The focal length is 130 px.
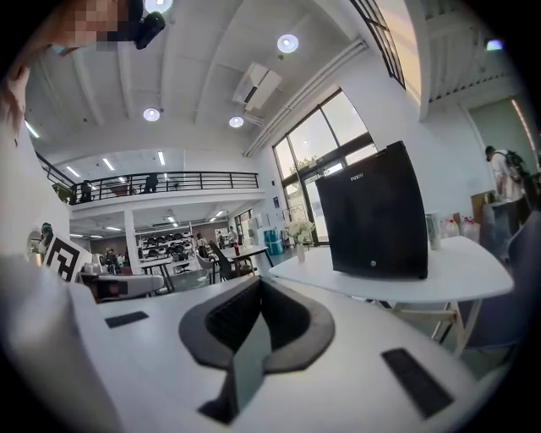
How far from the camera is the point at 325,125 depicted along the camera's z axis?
10.915ft

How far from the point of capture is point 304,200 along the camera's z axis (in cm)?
434.4

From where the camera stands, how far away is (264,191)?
5.773 metres

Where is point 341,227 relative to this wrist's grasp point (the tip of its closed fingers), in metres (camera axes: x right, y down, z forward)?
(0.351, 0.003, 0.405)

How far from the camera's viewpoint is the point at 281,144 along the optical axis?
498.5cm

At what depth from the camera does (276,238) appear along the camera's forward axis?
14.325ft

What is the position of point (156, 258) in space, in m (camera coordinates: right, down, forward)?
(-3.337, 1.383, 3.208)

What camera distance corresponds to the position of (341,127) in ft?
9.617

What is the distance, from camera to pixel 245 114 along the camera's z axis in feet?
13.804

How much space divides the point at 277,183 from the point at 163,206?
4.257m

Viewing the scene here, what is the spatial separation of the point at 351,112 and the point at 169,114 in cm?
645.0

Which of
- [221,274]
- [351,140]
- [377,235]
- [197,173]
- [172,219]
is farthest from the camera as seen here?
[172,219]

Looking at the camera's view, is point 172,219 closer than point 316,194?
No

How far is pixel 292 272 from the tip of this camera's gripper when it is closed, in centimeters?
71.3

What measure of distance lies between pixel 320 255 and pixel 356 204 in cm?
60.1

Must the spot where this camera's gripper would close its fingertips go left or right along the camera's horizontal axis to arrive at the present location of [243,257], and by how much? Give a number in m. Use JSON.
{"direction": "left", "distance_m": 0.268}

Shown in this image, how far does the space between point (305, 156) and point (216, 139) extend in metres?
4.021

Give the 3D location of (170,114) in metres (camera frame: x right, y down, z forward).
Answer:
(-3.757, -4.046, 3.674)

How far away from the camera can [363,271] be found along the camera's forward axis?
0.430 m

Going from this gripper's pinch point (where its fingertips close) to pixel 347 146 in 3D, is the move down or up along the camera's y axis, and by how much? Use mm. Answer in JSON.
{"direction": "up", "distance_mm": 1906}

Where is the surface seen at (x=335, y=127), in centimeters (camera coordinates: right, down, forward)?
(216.2, -261.9, 310.0)

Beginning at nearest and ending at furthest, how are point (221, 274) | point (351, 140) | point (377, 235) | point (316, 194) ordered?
point (377, 235)
point (221, 274)
point (351, 140)
point (316, 194)

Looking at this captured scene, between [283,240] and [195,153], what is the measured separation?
507.5cm

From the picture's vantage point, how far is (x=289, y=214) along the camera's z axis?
503.1 cm

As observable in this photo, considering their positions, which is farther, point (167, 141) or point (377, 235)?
point (167, 141)

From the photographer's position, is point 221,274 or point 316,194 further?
point 316,194

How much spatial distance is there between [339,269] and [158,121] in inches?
277.52
